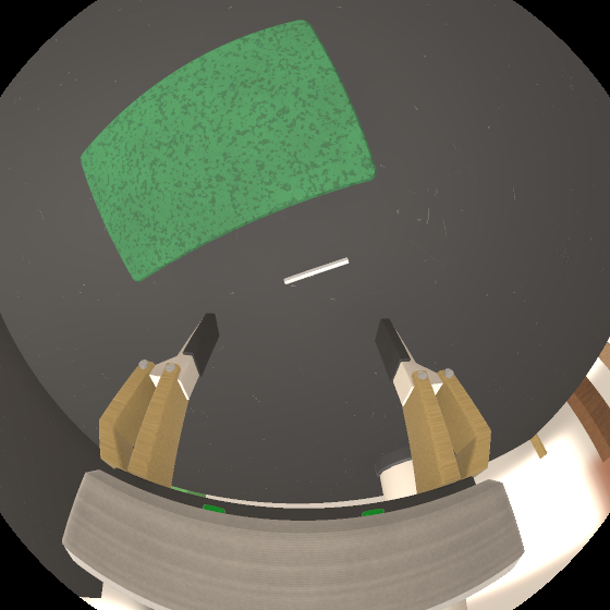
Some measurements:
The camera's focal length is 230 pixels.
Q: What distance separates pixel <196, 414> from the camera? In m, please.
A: approximately 0.194 meters
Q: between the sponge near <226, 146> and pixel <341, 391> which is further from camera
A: pixel <341, 391>
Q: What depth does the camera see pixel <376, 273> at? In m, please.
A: approximately 0.124 meters
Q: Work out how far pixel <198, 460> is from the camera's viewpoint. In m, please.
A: approximately 0.266 meters
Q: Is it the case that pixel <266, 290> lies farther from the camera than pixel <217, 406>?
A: no
